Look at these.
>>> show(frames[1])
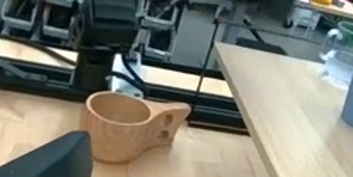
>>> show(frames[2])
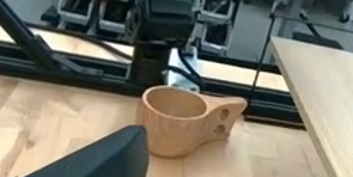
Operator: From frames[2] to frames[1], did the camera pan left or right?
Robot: Right
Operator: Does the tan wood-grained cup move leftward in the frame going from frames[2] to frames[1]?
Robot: Yes
